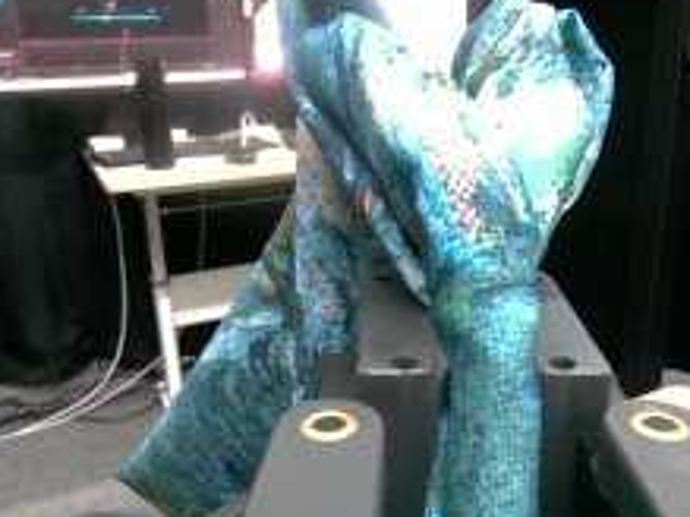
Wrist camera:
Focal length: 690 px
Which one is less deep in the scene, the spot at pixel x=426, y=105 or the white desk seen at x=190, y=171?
The spot at pixel x=426, y=105 is closer to the camera.

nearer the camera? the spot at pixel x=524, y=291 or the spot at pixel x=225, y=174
The spot at pixel x=524, y=291 is nearer.

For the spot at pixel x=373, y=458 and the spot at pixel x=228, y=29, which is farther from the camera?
The spot at pixel x=228, y=29 is the more distant one.

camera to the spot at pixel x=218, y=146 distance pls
1.66 metres.

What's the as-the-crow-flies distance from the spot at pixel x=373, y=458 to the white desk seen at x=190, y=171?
Straight line: 1.46 metres.

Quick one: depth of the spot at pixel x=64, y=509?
Roughly 1.55 metres from the viewpoint.

